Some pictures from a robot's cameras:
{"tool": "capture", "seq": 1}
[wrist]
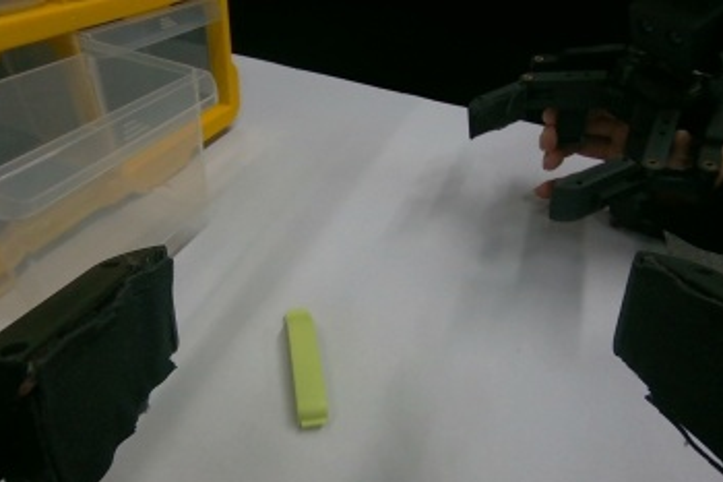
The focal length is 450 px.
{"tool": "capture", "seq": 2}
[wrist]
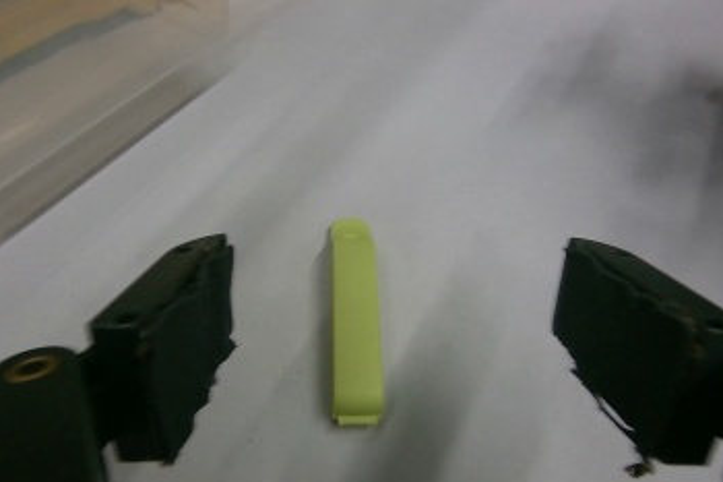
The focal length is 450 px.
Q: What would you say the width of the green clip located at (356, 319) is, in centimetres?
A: 1.3 centimetres.
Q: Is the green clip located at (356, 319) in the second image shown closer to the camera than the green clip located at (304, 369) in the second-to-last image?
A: Yep.
